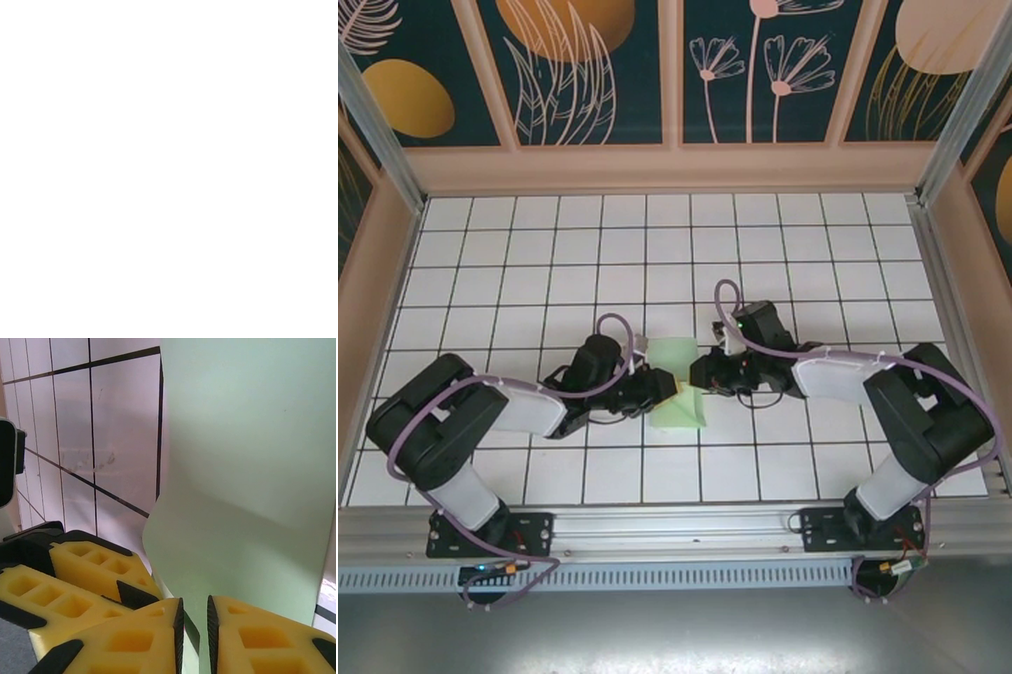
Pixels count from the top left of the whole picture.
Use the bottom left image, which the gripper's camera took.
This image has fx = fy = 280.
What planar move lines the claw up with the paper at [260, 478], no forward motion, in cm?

right 2.7, then up 3.2

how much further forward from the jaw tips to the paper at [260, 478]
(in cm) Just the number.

4.2

